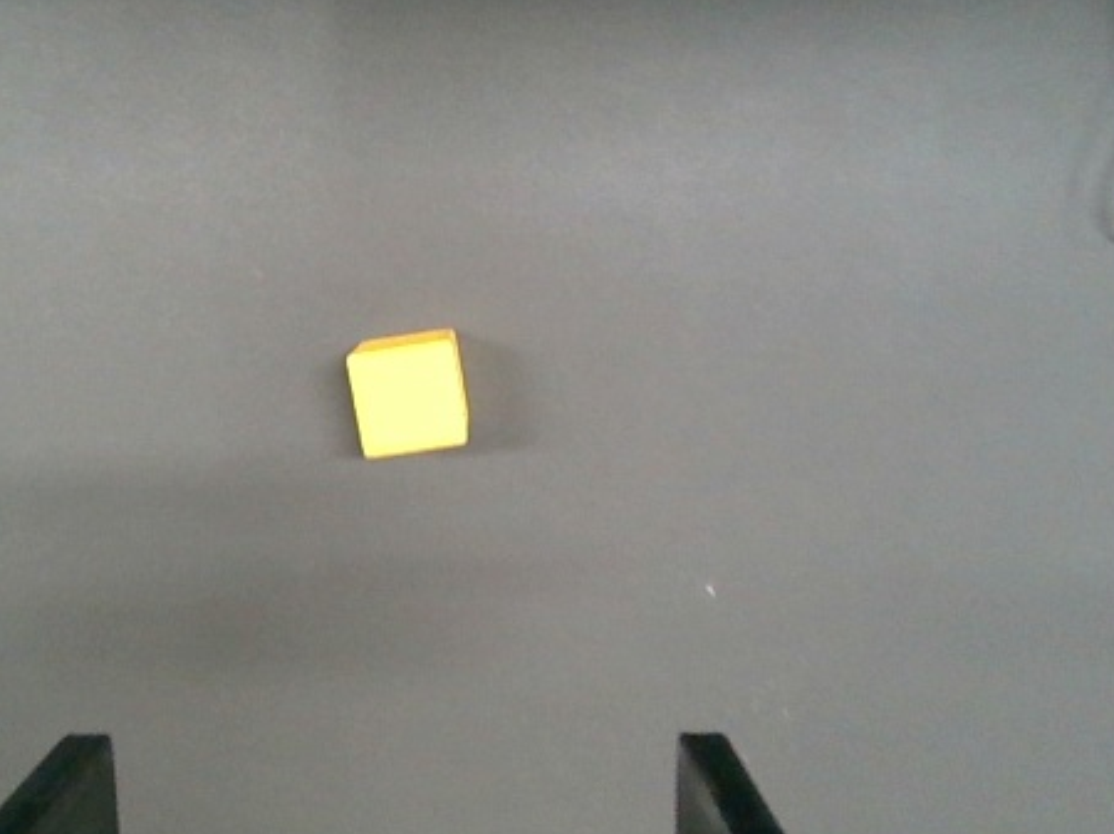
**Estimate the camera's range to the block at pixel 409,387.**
44.5 cm

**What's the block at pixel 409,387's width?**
5.2 cm

